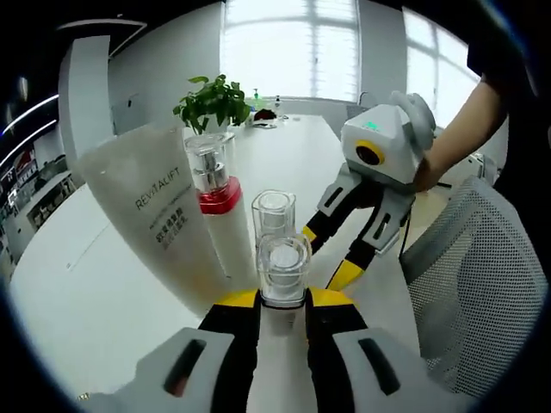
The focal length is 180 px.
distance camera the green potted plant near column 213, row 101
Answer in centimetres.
roughly 66.9 centimetres
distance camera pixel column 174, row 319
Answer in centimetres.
roughly 15.4 centimetres
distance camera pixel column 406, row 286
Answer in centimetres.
roughly 18.4 centimetres
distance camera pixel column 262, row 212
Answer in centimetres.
roughly 12.5 centimetres
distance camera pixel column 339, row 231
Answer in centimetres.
roughly 28.1 centimetres
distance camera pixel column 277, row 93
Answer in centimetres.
roughly 200.1 centimetres
